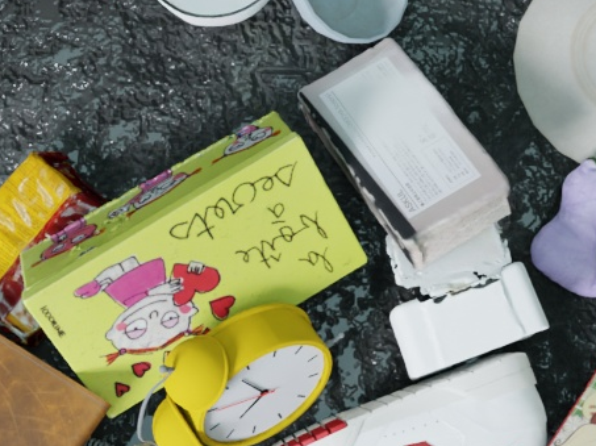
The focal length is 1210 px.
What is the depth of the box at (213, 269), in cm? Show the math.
Opposite edges: (51, 344), (325, 180)
Actual span ≈ 23.2 cm
Apparent span = √((325 − 51)² + (344 − 180)²) = 319 px
Distance = focal length × actual span ÷ apparent span = 1210 × 23.2 ÷ 319 = 88.0 cm
